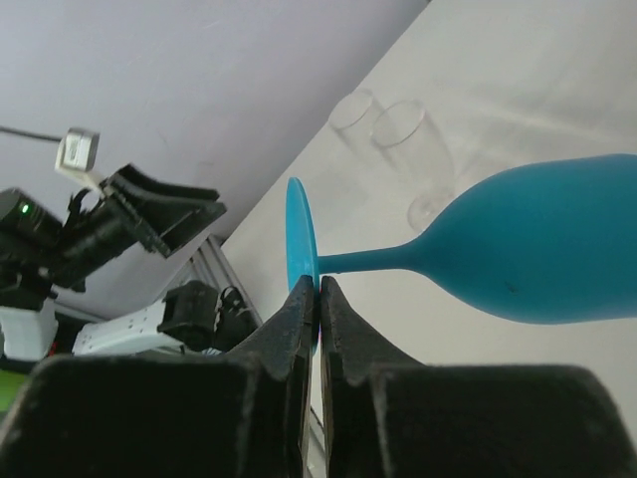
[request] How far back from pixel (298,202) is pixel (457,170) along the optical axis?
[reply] 37.9 centimetres
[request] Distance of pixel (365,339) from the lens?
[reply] 8.7 centimetres
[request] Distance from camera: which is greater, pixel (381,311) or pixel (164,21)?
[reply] pixel (164,21)
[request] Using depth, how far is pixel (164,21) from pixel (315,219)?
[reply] 42.4 centimetres
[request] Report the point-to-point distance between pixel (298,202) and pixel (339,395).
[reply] 13.5 centimetres
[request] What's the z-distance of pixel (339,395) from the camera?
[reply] 4.4 centimetres
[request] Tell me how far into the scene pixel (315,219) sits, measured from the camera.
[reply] 69.2 centimetres
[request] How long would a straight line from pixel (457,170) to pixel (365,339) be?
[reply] 51.5 centimetres
